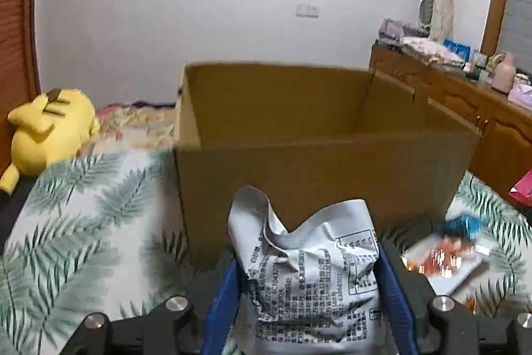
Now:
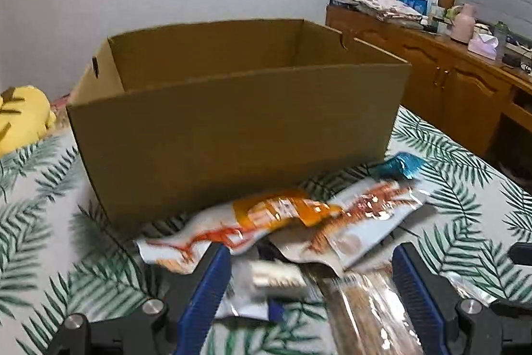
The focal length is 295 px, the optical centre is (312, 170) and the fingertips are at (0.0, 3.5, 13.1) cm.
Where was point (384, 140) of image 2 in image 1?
[448, 200]
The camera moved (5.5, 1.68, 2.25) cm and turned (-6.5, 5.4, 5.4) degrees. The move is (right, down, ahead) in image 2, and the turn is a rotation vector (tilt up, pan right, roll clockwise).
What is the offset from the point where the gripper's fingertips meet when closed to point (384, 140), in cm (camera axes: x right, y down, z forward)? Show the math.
Match in image 1: (448, 200)
Lens distortion: too large to triangulate
Estimated depth ≈ 33.0 cm
Right of the camera ≈ 8.2 cm
Down from the camera ≈ -3.4 cm
Offset = (right, down, depth) - fingertips = (8.2, -3.4, 33.0) - (0.0, 3.5, 13.1) = (8.2, -6.9, 19.9) cm
If I closed now, would that point be between the fingertips? no
